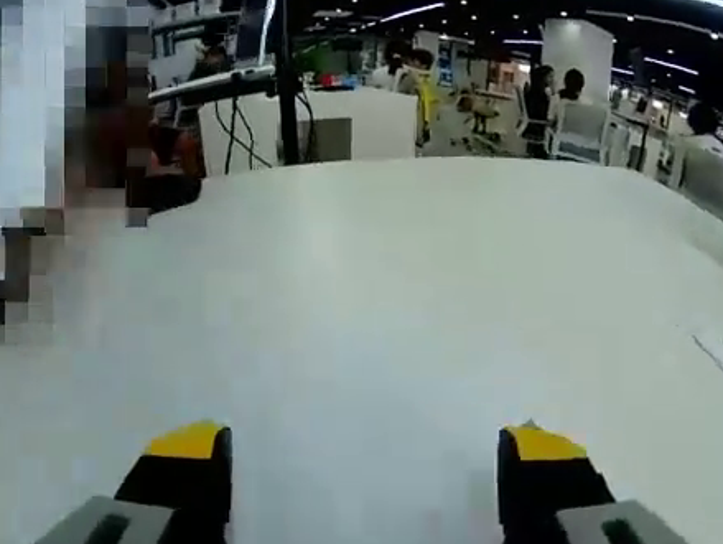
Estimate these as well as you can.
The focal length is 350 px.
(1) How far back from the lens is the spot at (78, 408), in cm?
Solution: 13.2
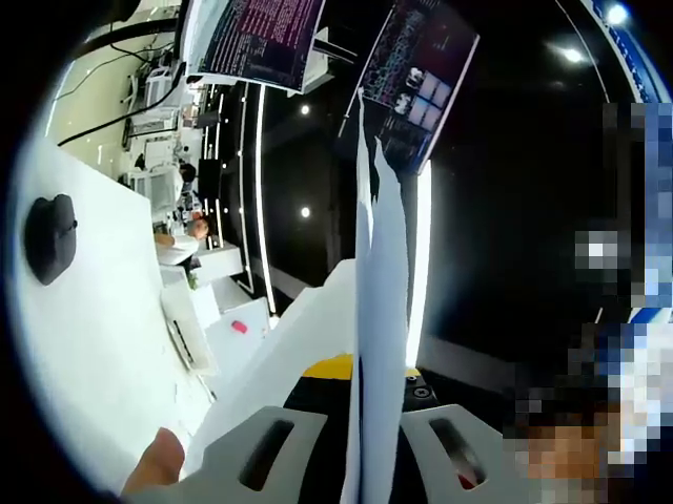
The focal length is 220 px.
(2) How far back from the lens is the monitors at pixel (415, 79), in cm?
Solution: 44.8
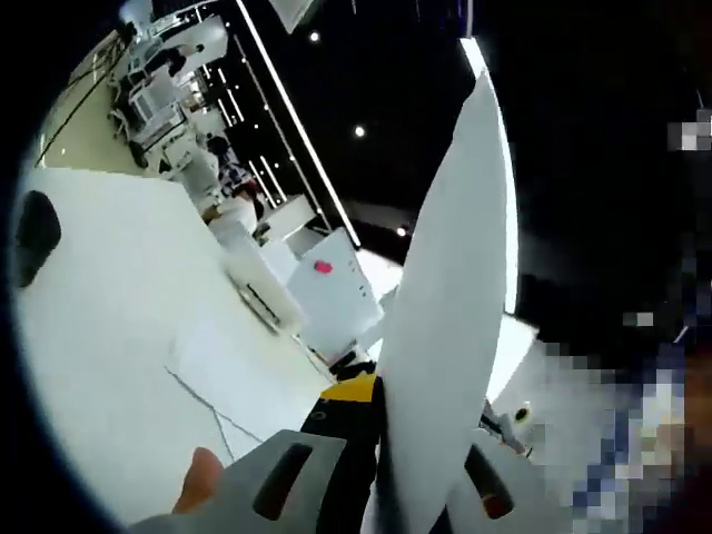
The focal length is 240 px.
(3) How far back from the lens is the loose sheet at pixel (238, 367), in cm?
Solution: 34.2
